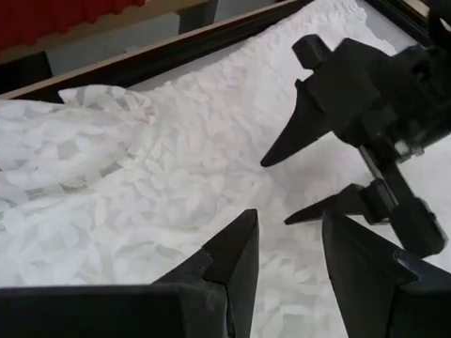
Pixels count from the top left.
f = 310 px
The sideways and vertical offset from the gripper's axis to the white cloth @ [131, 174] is 12 centimeters to the left and 3 centimeters down.
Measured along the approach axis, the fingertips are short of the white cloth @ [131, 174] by 14 centimeters.
